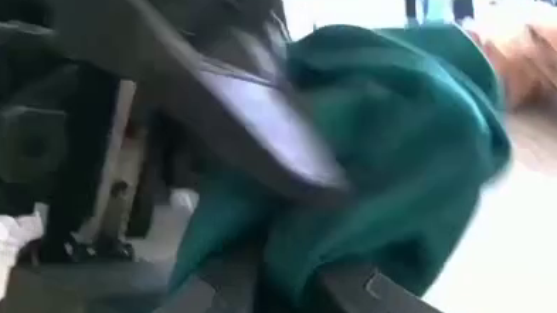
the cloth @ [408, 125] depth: 0.089 meters
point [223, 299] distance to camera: 0.065 meters
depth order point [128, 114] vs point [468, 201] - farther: Point [128, 114]
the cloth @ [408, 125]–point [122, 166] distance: 0.084 meters
